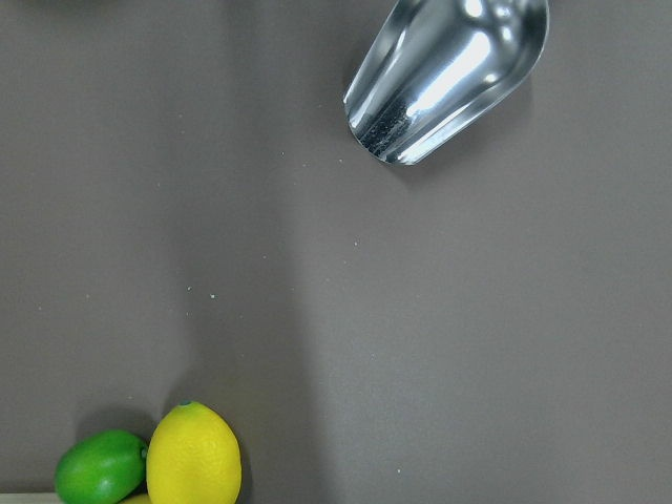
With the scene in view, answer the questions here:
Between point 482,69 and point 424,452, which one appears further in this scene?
point 424,452

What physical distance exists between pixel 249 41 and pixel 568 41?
230mm

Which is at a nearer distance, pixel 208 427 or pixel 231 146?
pixel 208 427

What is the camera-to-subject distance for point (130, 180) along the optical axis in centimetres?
37.2

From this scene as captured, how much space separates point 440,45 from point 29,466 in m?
0.457

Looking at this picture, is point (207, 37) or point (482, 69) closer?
point (482, 69)

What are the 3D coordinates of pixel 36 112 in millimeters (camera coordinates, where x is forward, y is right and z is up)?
(373, -232, 106)

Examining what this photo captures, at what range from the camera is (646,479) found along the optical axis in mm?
369

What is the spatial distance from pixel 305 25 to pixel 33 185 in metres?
0.243

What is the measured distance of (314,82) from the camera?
1.174 feet

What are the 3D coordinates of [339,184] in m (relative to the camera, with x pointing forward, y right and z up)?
(0.363, 0.002, 0.049)

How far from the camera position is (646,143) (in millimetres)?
347

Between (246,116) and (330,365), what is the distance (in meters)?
0.200

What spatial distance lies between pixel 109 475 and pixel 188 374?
0.086 m

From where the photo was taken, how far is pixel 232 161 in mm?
366

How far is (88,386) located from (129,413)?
3.9 cm

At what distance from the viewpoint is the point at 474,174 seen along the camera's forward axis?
356 millimetres

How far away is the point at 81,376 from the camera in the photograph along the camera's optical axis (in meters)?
0.389

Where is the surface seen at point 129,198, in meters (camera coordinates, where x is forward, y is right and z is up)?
(0.374, -0.160, 0.040)

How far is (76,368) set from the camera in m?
0.388

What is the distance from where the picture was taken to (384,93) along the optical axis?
0.337 metres
